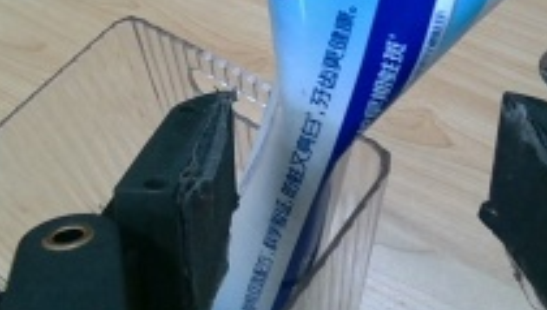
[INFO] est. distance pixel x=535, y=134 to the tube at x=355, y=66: 3.6cm
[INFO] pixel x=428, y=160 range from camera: 28.9cm
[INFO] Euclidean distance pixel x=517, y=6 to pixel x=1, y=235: 31.9cm
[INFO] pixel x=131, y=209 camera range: 7.3cm
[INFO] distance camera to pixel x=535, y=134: 8.6cm
